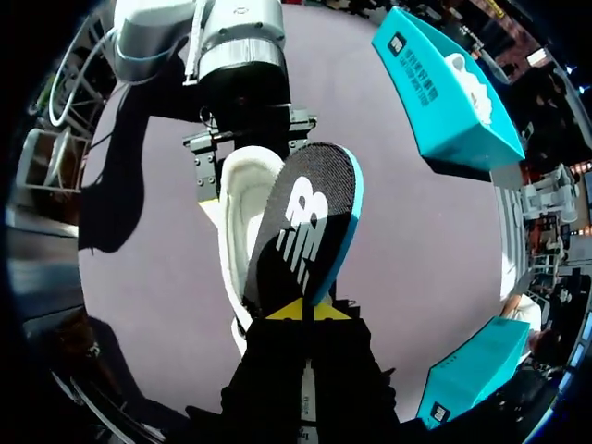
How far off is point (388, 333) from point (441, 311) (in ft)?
0.408

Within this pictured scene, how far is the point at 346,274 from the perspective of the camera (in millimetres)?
244

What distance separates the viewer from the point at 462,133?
0.195 m

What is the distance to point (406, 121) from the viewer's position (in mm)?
296

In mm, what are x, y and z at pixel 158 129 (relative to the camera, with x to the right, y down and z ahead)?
(-234, -153, 206)

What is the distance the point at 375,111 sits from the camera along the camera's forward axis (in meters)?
0.282

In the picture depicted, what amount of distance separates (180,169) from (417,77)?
42.2cm

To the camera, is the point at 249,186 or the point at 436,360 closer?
the point at 249,186

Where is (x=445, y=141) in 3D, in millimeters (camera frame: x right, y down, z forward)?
(215, -137, 230)

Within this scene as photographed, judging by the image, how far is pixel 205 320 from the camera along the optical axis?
20.1 cm

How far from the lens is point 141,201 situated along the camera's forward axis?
0.196 metres

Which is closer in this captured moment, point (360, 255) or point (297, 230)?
point (297, 230)

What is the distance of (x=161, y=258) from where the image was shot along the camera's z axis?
0.197 metres

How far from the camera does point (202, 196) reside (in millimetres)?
162

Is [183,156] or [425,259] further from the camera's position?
[425,259]

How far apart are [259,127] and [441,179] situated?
0.327 meters

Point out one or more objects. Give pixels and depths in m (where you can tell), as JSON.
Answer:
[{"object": "black insole", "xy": [305, 222]}, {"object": "shoe", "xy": [239, 198], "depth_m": 0.141}]

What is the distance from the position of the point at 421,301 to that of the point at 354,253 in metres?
0.152
